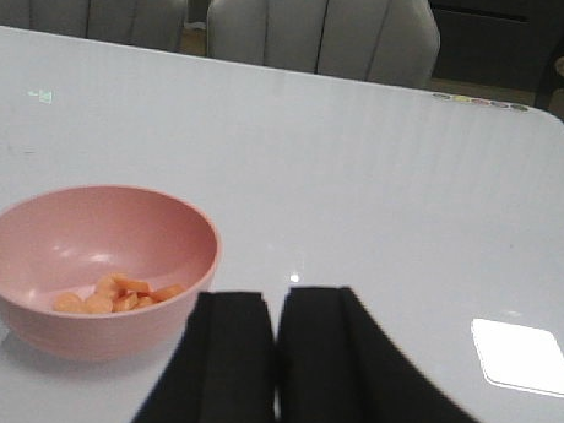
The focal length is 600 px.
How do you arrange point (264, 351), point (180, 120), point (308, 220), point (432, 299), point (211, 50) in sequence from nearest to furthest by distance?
1. point (264, 351)
2. point (432, 299)
3. point (308, 220)
4. point (180, 120)
5. point (211, 50)

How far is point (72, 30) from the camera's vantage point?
1297mm

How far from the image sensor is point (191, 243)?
15.45 inches

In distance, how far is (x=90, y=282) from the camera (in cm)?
39.1

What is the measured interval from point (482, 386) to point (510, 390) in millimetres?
17

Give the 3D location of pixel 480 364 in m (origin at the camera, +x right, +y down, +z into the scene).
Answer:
(0.124, 0.095, 0.388)

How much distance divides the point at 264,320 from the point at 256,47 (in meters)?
1.175

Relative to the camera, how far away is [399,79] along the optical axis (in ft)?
3.904

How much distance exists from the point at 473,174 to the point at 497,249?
0.483 feet

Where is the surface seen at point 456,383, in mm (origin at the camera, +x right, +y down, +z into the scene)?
(104, 102, 371)

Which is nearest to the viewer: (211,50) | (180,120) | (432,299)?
(432,299)

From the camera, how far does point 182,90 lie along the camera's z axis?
0.757 meters

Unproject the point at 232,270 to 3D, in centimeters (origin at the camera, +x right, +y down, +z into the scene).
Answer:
(-3.6, 4.2, 43.5)

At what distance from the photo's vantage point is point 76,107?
667mm

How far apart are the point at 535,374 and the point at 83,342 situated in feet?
0.890

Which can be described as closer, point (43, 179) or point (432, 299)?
point (432, 299)

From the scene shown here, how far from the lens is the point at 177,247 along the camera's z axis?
399mm

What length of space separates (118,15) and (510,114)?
0.852 metres

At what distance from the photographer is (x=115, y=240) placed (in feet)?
1.356

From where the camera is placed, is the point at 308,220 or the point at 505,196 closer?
the point at 308,220

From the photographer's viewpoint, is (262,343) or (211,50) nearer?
(262,343)

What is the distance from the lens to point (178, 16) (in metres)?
1.189

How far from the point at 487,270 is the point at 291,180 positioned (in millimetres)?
192
